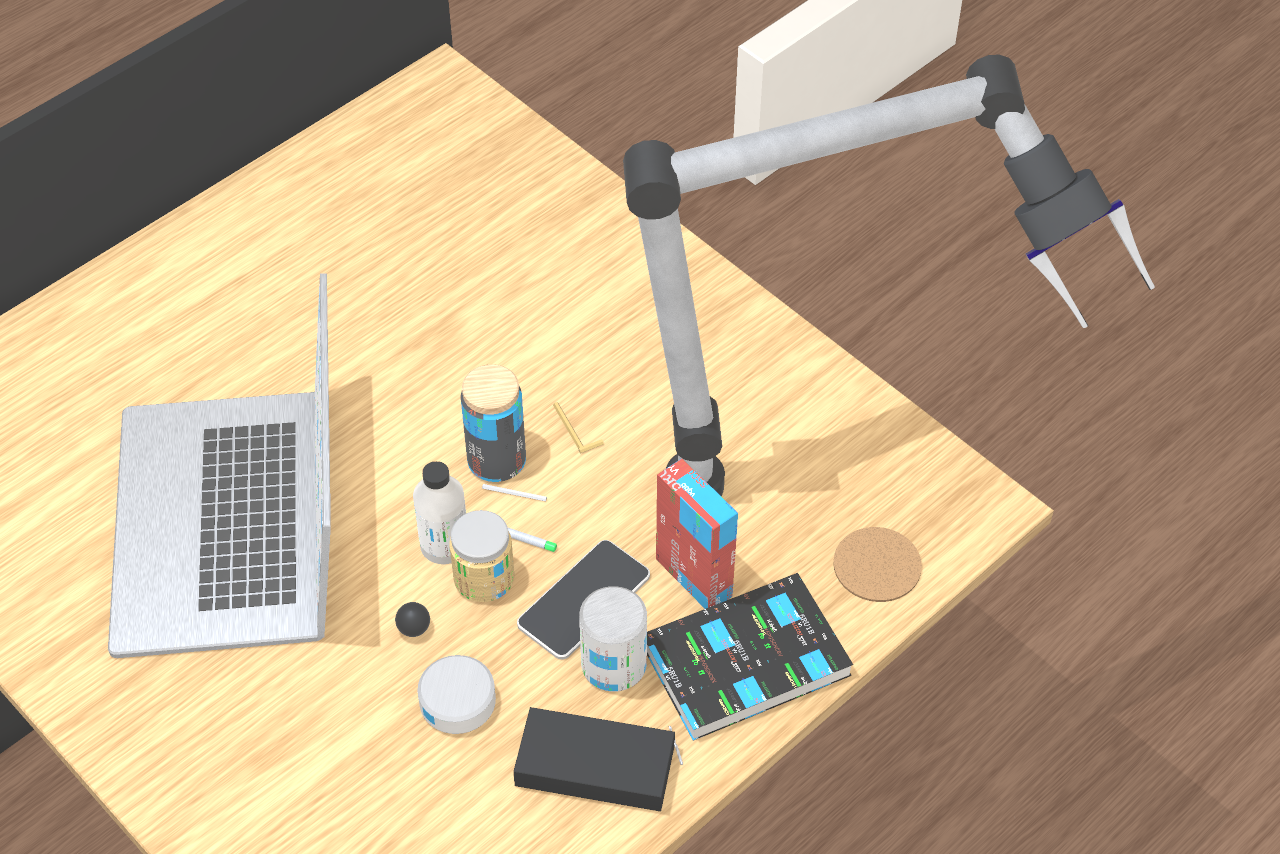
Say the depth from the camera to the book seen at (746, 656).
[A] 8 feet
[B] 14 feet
[A]
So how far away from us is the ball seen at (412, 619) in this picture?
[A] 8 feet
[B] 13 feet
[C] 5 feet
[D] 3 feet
[A]
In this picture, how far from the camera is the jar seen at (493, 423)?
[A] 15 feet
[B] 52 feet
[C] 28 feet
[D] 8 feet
[D]
